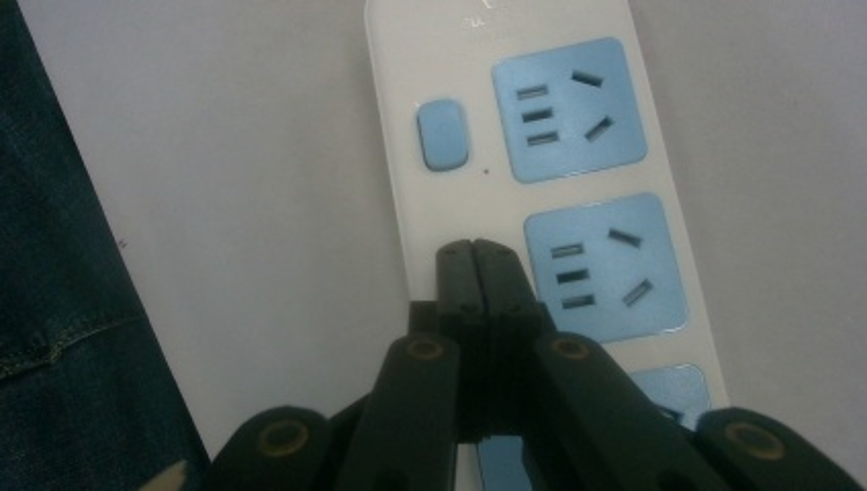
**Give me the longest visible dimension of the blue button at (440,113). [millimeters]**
Looks like 18 millimeters.

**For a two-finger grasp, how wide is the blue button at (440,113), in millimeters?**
Somewhere near 12 millimeters.

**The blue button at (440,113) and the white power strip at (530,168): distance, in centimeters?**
Close to 2.7 centimeters.

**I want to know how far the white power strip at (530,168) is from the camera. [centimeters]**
Looks like 11.2 centimeters.

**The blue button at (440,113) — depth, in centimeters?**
Looks like 11.5 centimeters.

